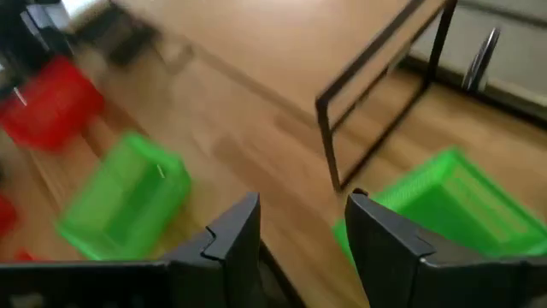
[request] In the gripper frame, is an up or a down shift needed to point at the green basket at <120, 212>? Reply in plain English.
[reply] In the gripper's frame, the vertical direction toward the green basket at <120, 212> is down.
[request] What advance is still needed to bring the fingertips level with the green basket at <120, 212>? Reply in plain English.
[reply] The approach depth from the fingertips to the green basket at <120, 212> is about 9.2 in.
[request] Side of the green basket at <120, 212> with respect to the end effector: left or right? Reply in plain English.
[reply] The lateral correction needed for the green basket at <120, 212> is to the left.
